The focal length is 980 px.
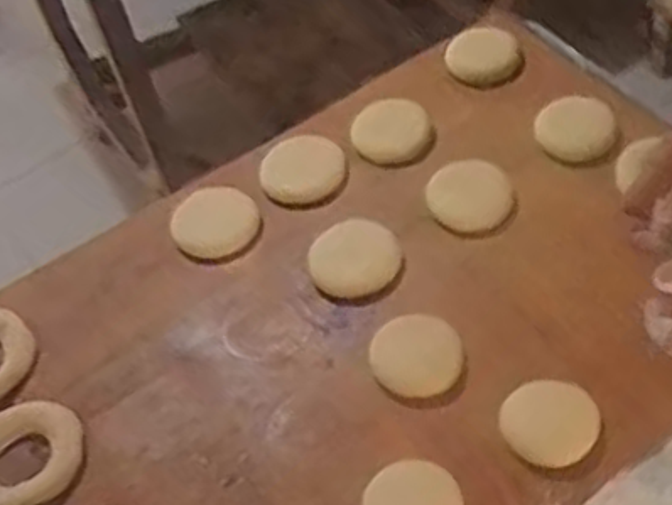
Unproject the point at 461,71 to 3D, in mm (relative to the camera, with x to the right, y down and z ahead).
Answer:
(111, -157, 871)

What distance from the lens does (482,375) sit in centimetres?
68.2

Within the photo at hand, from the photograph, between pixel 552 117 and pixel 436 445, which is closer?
pixel 436 445

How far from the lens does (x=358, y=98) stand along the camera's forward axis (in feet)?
2.86

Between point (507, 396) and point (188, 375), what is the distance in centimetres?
22.8

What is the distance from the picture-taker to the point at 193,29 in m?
2.30

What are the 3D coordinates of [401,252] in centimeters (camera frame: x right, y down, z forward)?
(5.1, 0.0, 76.4)

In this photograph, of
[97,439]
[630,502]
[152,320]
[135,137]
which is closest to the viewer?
[630,502]

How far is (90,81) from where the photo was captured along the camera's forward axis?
2.28 meters

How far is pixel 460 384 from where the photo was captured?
0.68 m

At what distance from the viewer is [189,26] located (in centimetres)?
230.2

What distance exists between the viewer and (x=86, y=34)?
2100mm

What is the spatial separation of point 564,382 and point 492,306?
8.8 cm

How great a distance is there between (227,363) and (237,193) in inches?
6.46

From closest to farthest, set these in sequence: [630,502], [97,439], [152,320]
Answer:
[630,502] < [97,439] < [152,320]

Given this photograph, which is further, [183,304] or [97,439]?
[183,304]

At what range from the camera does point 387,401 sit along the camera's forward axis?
2.209 ft

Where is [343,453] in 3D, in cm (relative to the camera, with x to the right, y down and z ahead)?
(0.5, 13.4, 65.0)

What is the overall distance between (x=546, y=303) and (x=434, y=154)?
17.5 cm

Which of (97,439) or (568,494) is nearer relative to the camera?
(568,494)

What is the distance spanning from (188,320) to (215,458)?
5.02 inches

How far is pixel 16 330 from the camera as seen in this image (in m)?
0.76

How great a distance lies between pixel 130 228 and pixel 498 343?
1.056ft
